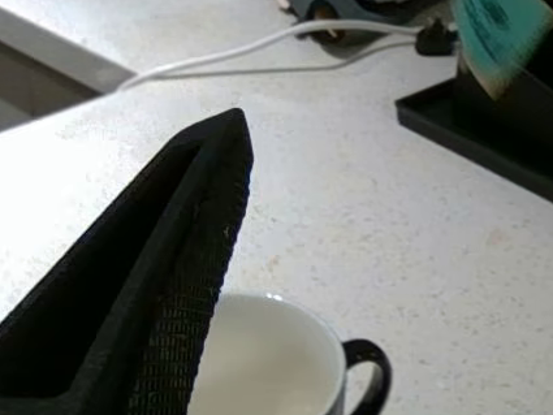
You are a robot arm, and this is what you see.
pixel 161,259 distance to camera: 10.5 centimeters
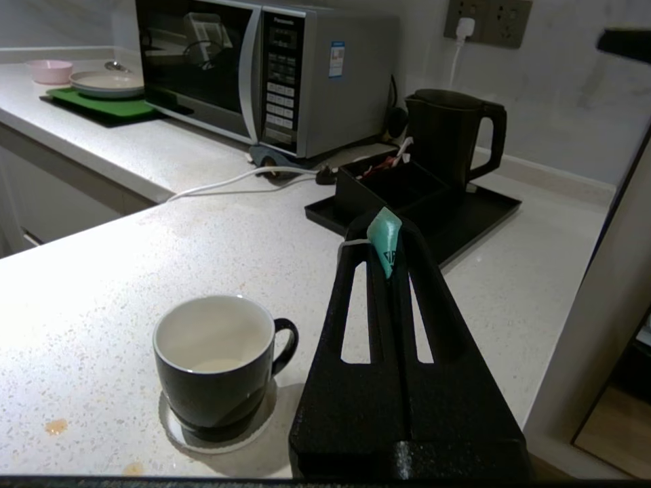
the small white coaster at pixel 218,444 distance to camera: 36.7 centimeters
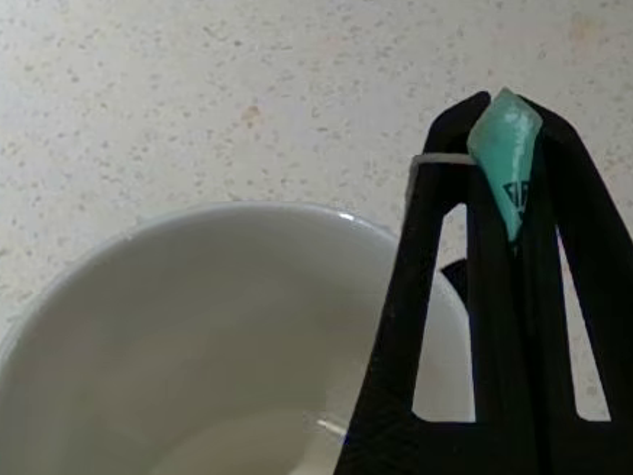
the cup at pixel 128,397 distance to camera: 20.6 centimeters
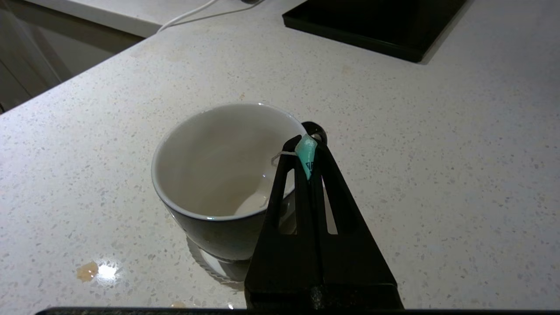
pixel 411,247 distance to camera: 22.7 centimeters
